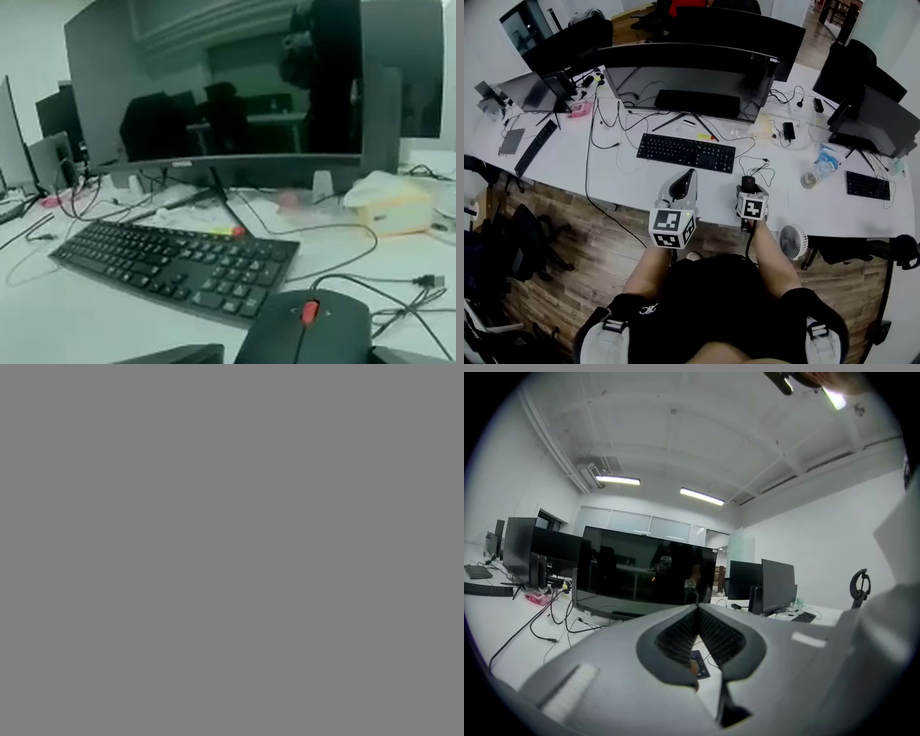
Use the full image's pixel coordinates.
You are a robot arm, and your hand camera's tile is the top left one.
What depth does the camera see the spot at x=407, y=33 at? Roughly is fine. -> Its depth is about 19 inches.
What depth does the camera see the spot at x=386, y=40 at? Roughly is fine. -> Its depth is about 20 inches.
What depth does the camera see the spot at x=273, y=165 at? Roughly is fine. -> Its depth is about 15 inches.
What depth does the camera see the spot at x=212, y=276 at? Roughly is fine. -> Its depth is about 10 inches.
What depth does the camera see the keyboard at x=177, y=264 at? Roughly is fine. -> Its depth is about 12 inches.
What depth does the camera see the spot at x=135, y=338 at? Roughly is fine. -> Its depth is about 9 inches.
